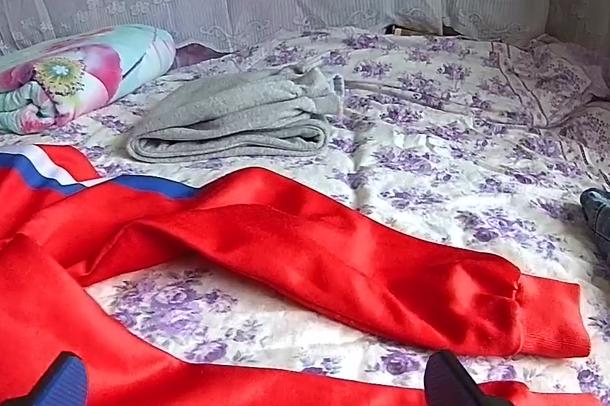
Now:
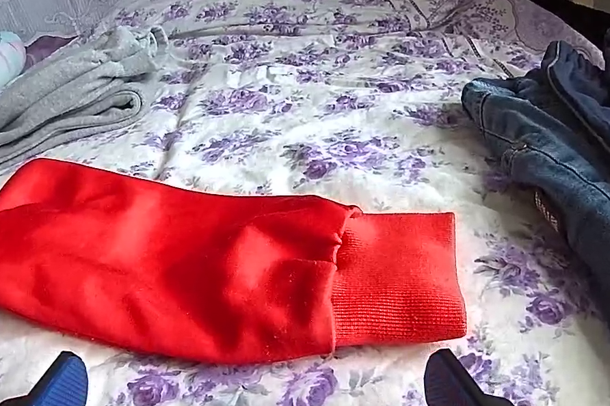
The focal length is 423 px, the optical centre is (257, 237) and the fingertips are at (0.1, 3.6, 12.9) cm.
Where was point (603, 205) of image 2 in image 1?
out of view
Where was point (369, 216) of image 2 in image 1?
[528, 276]
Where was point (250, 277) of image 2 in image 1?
[463, 299]
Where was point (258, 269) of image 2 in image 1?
[468, 295]
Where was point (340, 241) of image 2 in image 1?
[517, 288]
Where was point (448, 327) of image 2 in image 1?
[583, 350]
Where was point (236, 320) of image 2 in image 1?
[462, 325]
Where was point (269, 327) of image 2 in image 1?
[485, 332]
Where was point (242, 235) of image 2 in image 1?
[454, 270]
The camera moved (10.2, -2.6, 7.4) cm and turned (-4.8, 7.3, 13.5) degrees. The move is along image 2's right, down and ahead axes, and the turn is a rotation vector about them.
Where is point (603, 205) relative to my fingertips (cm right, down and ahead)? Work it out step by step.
Same point in image 1: out of view, so can't triangulate
Depth by eye ≈ 13.9 cm
Right of the camera ≈ 15.2 cm
Down from the camera ≈ -1.4 cm
Offset = (right, down, depth) - fingertips = (15.2, -1.4, 13.9) - (0.1, 3.6, 12.9) = (15.1, -5.0, 1.0) cm
Would closing now pinch that exact spot? no
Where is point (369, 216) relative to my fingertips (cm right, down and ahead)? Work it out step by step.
Same point in image 1: (528, 276)
Lens distortion: too large to triangulate
Depth by eye ≈ 19.8 cm
Right of the camera ≈ 5.4 cm
Down from the camera ≈ -1.0 cm
Offset = (right, down, depth) - fingertips = (5.4, -1.0, 19.8) - (0.1, 3.6, 12.9) = (5.3, -4.6, 6.9) cm
Would closing now pinch that exact spot? no
